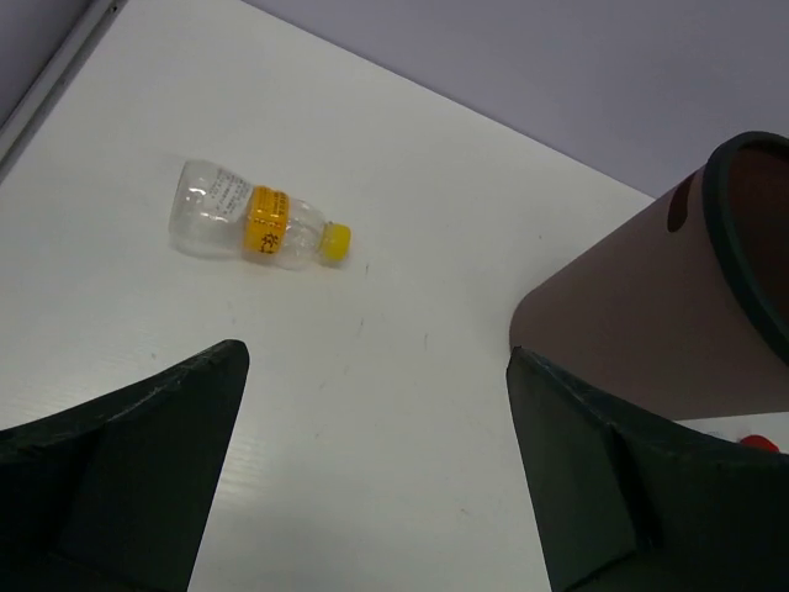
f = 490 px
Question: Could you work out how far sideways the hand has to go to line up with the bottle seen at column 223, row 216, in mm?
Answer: Roughly 128 millimeters left.

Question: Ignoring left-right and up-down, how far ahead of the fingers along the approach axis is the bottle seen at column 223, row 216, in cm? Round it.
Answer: 20 centimeters ahead.

